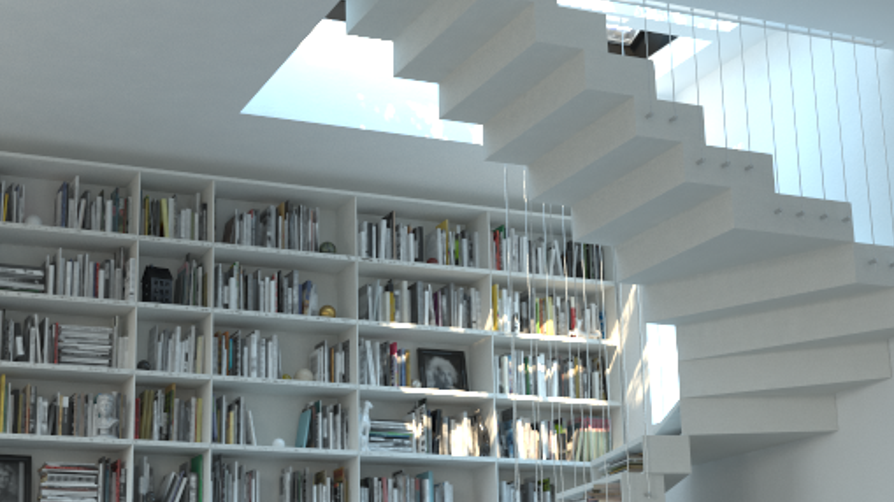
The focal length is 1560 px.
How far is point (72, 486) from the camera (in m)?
8.059
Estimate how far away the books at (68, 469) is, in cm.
808.7
